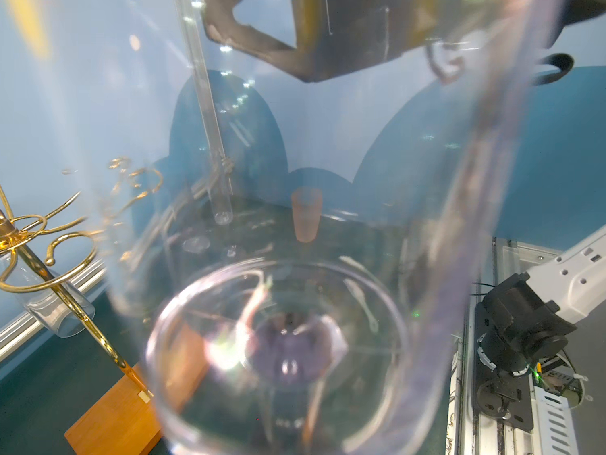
* **estimated depth of pixel (559, 228) (cm):** 61
* **real distance pixel (58, 407) to pixel (485, 376) (cm):** 67
* **dist pixel (595, 393) to pixel (559, 228) (cm):** 33
* **pixel (521, 174) depth (from camera) (cm):** 58
* **depth reading for pixel (12, 451) (cm):** 35
* **dist pixel (12, 451) to pixel (521, 174) (cm):** 98
